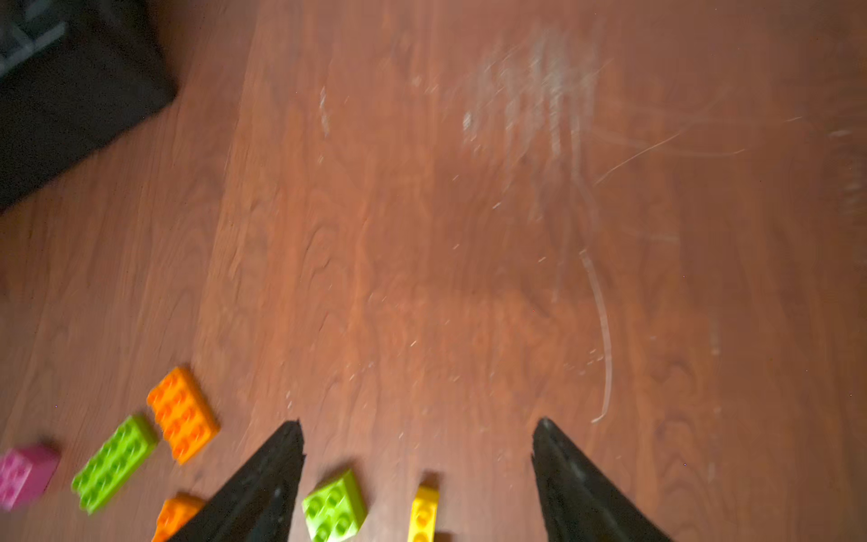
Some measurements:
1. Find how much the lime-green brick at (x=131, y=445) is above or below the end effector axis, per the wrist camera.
Nudge it 15 cm down.
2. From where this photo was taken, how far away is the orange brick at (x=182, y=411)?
Maybe 25 cm.
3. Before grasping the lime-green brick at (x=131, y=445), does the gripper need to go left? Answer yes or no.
yes
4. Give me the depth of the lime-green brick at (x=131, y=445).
Estimated at 25 cm.
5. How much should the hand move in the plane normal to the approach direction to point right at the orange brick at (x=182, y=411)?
It's 20 cm to the left and 12 cm down.
